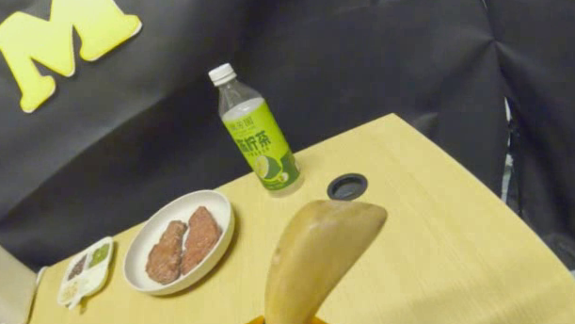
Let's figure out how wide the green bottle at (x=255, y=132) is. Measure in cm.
6.4 centimetres
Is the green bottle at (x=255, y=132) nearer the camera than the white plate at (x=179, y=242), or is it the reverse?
The green bottle
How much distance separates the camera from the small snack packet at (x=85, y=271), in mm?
492 millimetres
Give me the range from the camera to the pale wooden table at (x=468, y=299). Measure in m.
0.207 metres
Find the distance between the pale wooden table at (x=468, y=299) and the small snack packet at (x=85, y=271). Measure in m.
0.615 metres
